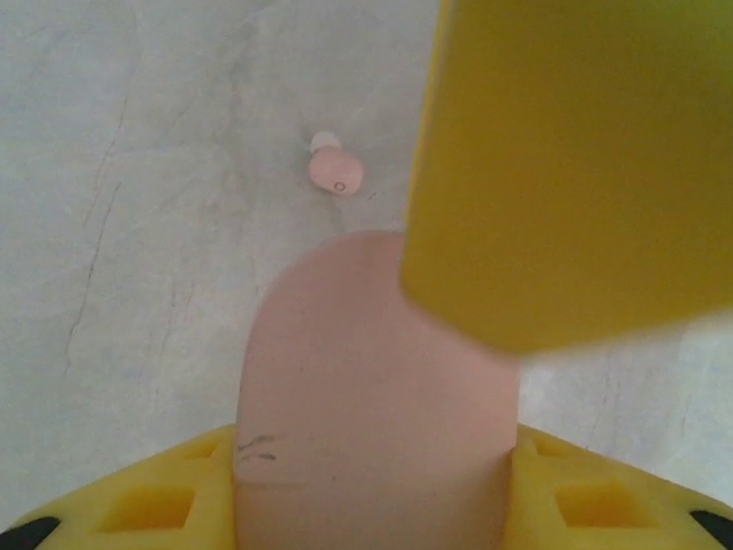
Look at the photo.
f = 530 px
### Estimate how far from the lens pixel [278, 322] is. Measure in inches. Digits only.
2.8

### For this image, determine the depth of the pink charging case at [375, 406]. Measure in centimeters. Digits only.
7.0

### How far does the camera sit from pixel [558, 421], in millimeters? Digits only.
222

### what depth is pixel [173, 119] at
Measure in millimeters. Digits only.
206

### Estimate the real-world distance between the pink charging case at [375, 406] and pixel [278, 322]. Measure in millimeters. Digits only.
17

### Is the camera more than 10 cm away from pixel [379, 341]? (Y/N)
N

